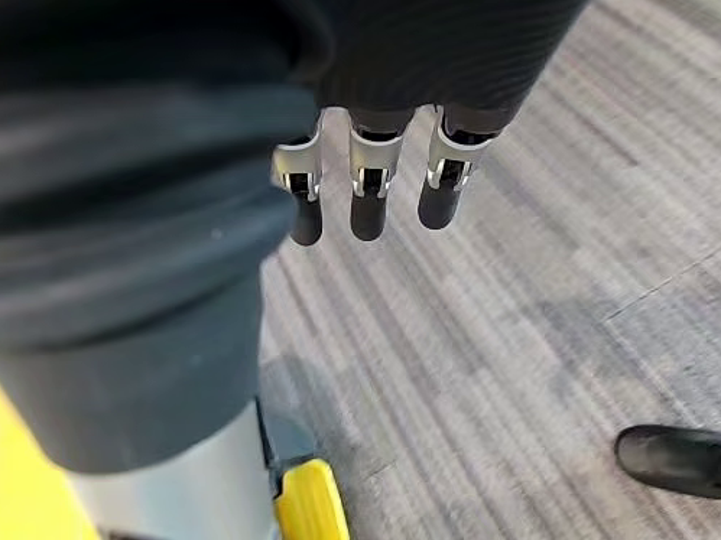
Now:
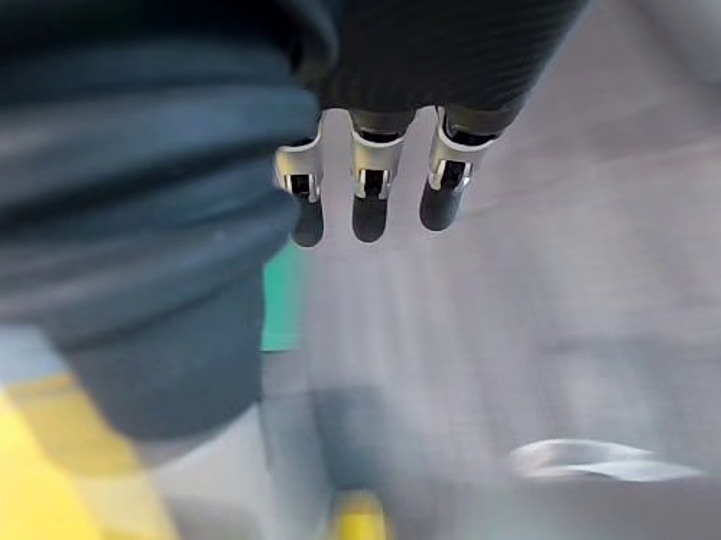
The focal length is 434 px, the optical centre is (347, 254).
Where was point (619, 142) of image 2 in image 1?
hidden
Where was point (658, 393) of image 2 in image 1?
[523, 261]
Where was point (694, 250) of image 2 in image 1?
[516, 144]
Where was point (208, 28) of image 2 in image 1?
on the gripper
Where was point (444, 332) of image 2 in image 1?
[351, 280]
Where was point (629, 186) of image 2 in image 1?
hidden
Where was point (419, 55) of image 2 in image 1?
on the gripper
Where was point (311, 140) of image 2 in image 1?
on the gripper
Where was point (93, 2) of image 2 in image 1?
on the gripper
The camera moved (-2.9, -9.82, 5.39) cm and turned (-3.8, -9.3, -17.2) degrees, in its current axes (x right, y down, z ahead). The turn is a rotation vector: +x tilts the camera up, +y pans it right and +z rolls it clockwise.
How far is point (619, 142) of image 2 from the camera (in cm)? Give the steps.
Match in image 1: hidden, so can't triangulate
Estimated depth ≈ 58.9 cm
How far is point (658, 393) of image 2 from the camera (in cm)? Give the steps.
Match in image 1: (523, 261)
Lens distortion: small
Corrected for the turn = (523, 261) rotated by (3.8, 9.3, 17.2) degrees = (603, 299)
Disparity in y = 299 - 393 = -94 px
Pixels from centre = 299 - 254 = 45 px
Depth = (focal length × move down - pixels from centre × move ahead) / disparity = (434 × (-9.82) - 45 × 5.39) / (-94) = (-4261.88 - 242.55) / (-94) = -4504.43 / (-94) = 47.9 cm
